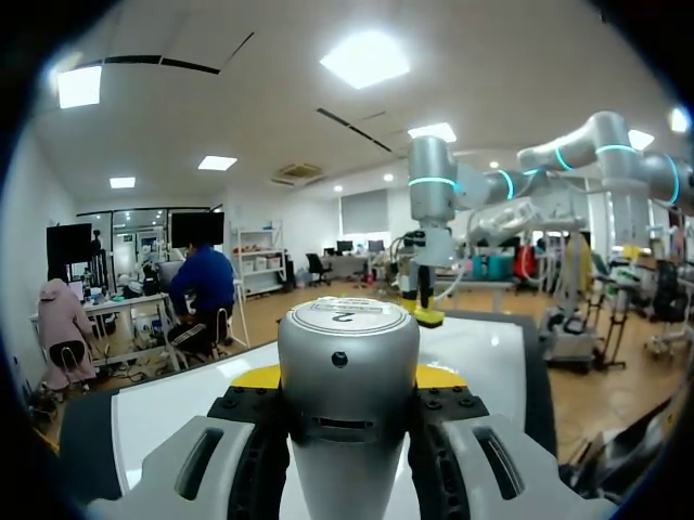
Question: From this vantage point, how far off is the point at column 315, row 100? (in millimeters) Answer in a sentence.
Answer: The estimated depth of the point at column 315, row 100 from the camera is 1984 mm.

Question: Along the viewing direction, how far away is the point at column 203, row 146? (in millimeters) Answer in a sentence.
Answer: Relative to the camera, the point at column 203, row 146 sits at a depth of 2494 mm.

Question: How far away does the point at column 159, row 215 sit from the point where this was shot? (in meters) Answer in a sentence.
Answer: The point at column 159, row 215 has a depth from the camera of 4.111 m.

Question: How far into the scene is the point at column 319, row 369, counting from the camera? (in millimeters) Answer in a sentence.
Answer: The range from the camera to the point at column 319, row 369 is 66 mm.

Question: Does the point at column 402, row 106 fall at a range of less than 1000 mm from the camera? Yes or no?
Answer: No.

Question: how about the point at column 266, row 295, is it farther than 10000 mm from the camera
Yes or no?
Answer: No.

